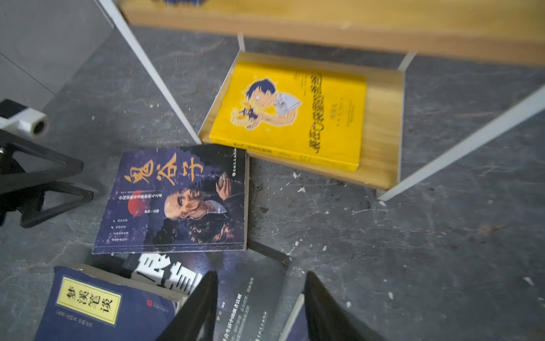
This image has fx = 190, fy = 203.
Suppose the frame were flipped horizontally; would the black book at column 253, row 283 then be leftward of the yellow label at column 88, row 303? yes
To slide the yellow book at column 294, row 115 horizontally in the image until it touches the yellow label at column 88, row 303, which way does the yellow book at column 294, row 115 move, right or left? left
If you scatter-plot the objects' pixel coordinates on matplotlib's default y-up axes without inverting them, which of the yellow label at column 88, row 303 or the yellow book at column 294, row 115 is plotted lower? the yellow book
